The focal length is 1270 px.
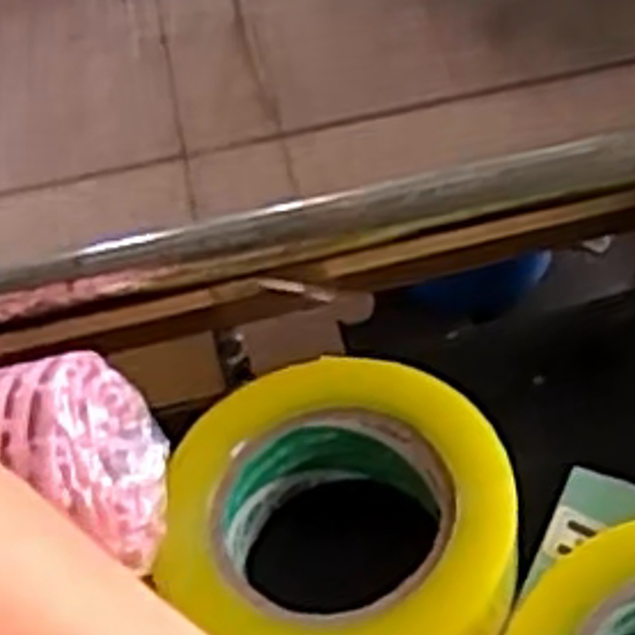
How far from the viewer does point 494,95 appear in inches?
22.39

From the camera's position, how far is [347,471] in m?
0.497

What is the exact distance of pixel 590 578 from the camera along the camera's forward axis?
1.352 ft

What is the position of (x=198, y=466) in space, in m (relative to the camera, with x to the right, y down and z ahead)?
(-0.041, 0.052, 0.459)

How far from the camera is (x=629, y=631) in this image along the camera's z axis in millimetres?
430

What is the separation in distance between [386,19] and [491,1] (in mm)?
52

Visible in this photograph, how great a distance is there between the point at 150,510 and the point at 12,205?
18.5 centimetres

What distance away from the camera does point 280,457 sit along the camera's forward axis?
0.479 m

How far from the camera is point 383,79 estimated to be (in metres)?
0.579

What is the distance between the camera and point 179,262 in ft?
1.601

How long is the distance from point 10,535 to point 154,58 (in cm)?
35.2

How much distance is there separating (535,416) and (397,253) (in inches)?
4.90

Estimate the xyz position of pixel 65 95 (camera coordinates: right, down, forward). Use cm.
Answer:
(-11.2, -10.0, 59.2)

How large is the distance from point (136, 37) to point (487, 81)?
16.6 cm

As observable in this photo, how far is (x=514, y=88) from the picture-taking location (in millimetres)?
570

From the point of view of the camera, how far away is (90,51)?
612 mm

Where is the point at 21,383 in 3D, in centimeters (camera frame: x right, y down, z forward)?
(-9.1, 2.0, 41.6)
